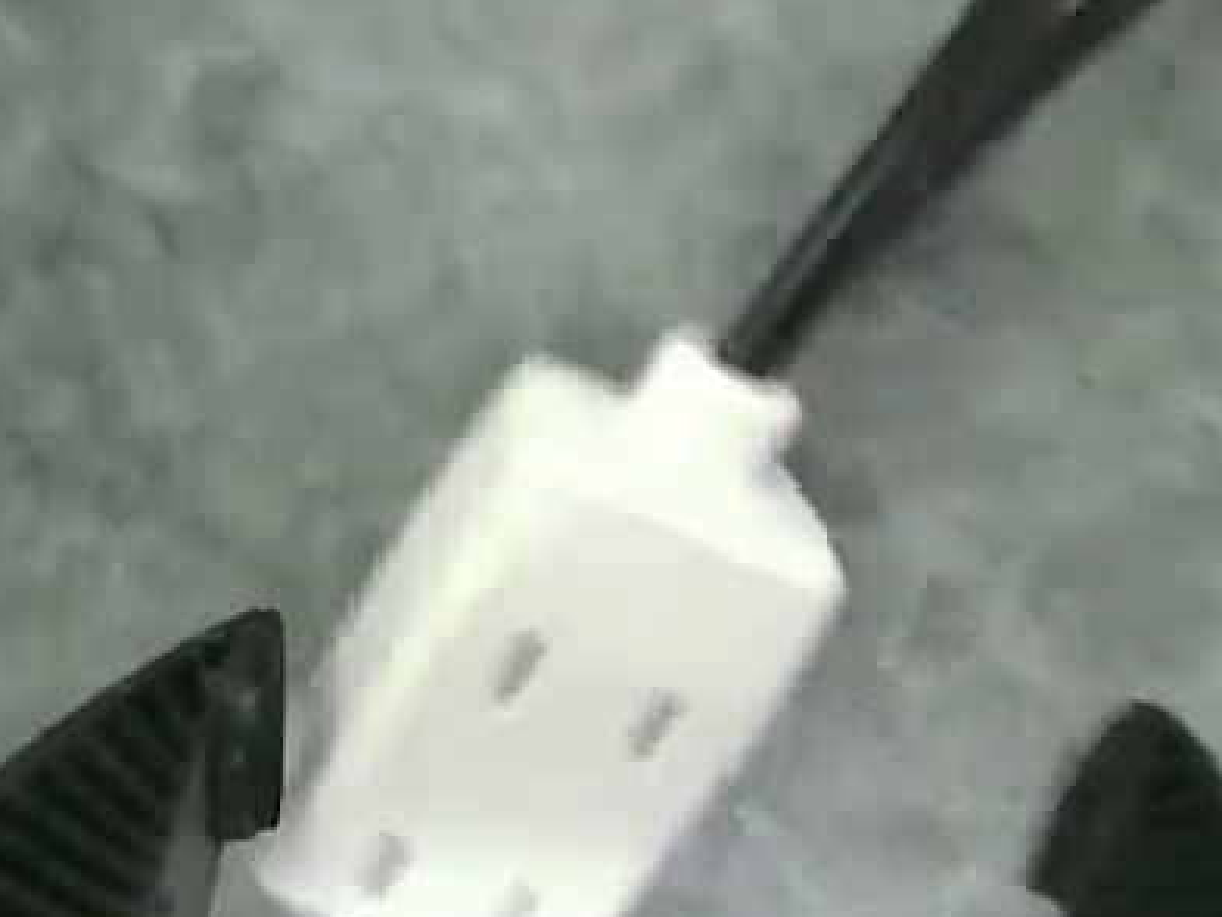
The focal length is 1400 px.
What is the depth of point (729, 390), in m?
0.10
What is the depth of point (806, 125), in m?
0.11
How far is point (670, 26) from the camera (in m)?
0.11
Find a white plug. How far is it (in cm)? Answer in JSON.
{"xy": [604, 595], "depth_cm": 10.3}
